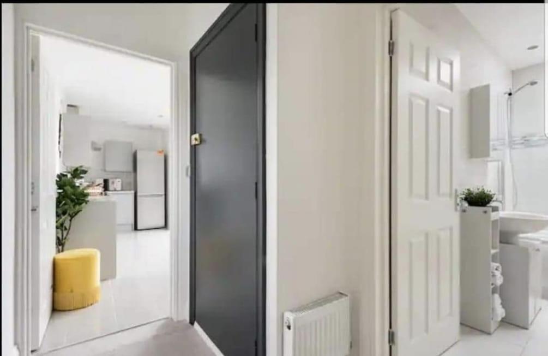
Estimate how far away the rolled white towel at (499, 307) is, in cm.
220.9
